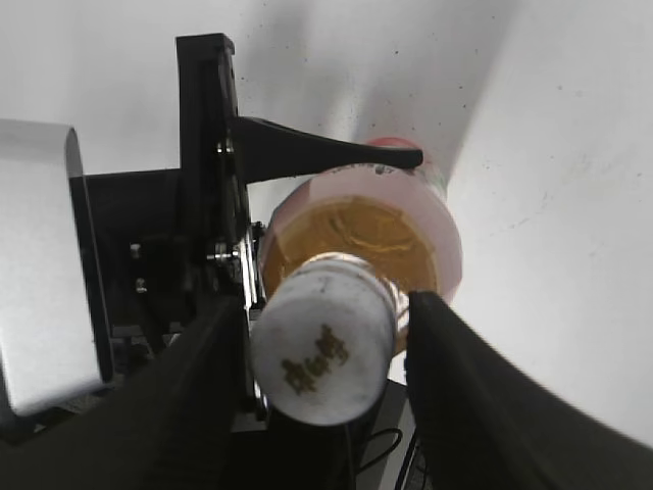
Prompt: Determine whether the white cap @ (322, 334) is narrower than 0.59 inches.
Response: No.

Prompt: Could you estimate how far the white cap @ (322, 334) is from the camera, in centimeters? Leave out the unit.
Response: 9.2

